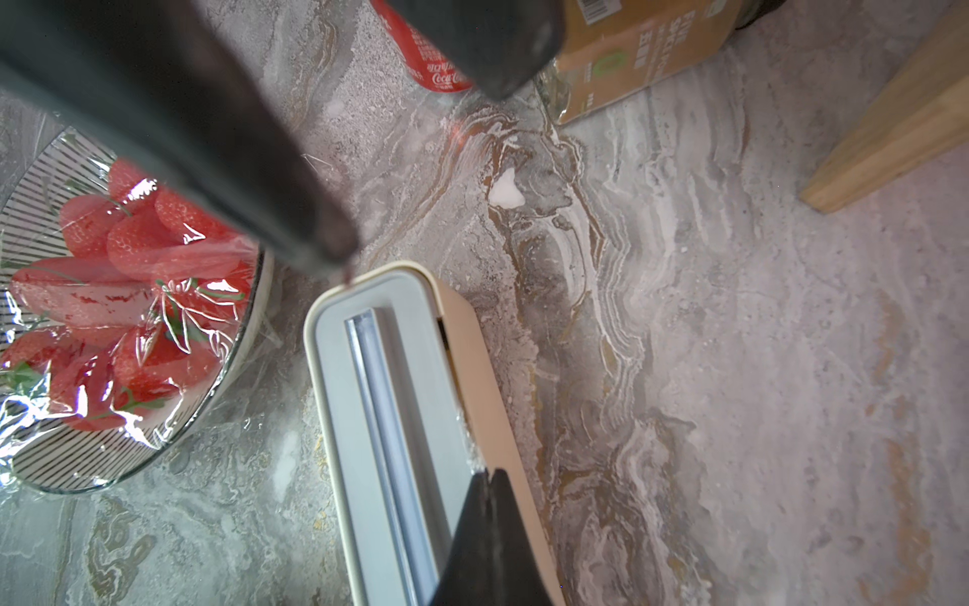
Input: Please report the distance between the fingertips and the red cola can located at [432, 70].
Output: 18.1 cm
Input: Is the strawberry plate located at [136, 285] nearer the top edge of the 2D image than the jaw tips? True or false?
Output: true
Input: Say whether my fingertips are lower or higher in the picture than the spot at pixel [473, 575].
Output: higher
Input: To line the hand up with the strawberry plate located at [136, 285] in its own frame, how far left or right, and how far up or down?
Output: left 16.8 cm and up 2.1 cm
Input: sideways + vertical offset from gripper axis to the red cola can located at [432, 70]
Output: left 2.9 cm and up 10.7 cm
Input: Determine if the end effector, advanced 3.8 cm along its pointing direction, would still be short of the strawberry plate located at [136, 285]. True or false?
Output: true
